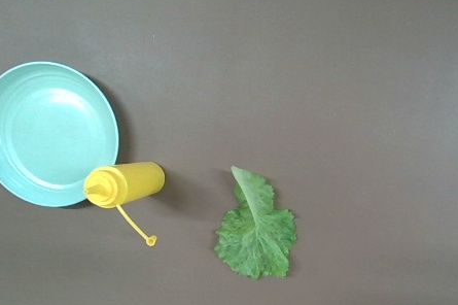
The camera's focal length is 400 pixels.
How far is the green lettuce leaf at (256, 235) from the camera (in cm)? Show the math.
Physical size ≈ 14.3 cm
Opposite edges: (247, 276), (268, 183)
Size in the image = √((268 - 247)² + (276 - 183)²) = 95 px
Distance from the camera = focal length × physical size / size in the image = 400 × 14.3 / 95 = 60.2 cm
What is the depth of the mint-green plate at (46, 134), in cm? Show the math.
Physical size ≈ 19.8 cm
Opposite edges: (1, 184), (90, 80)
Size in the image = √((90 - 1)² + (184 - 80)²) = 137 px
Distance from the camera = focal length × physical size / size in the image = 400 × 19.8 / 137 = 57.8 cm
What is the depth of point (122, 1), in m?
0.543
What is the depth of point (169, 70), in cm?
55.4
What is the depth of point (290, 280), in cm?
59.7
